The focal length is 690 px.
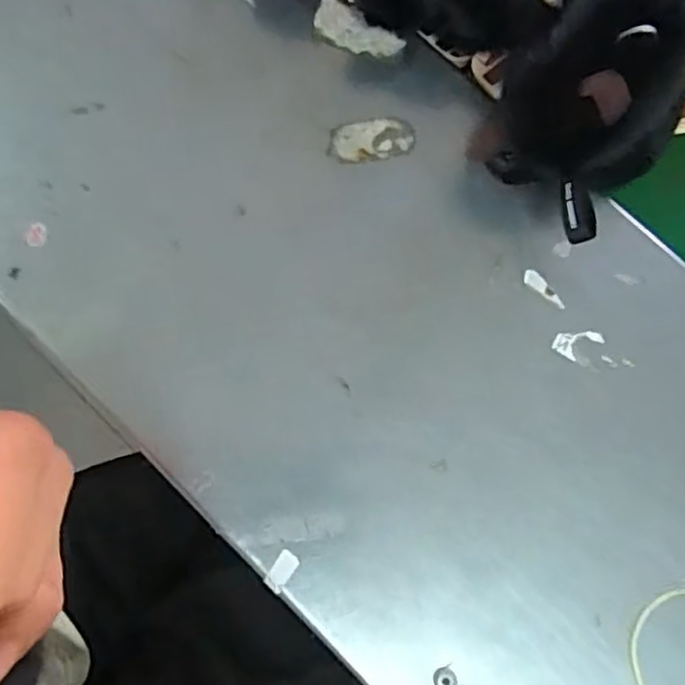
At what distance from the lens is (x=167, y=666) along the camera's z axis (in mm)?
389

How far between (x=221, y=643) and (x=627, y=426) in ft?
0.818

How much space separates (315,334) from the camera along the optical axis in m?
0.321

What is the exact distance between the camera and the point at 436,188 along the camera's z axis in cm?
32.9

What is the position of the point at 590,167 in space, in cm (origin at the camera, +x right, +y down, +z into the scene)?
(10.7, -7.6, 29.4)

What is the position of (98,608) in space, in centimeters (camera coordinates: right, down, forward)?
(-13.7, 14.9, 39.5)

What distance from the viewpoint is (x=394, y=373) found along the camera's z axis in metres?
0.318

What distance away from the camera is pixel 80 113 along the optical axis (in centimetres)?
33.2

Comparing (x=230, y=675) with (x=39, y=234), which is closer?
(x=39, y=234)

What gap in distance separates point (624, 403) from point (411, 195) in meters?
0.138

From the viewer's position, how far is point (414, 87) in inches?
13.45

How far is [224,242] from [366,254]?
0.221 ft

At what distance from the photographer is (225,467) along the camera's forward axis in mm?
309

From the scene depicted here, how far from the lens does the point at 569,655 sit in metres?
0.295

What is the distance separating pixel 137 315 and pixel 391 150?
0.145 m

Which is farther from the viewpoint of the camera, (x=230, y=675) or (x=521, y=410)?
(x=230, y=675)

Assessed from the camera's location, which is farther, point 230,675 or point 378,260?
point 230,675

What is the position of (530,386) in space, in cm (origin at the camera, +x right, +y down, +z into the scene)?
(8.6, 2.0, 31.5)

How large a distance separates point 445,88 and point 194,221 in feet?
0.467

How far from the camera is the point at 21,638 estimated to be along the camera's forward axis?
17.5 cm

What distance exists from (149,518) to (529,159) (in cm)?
29.2
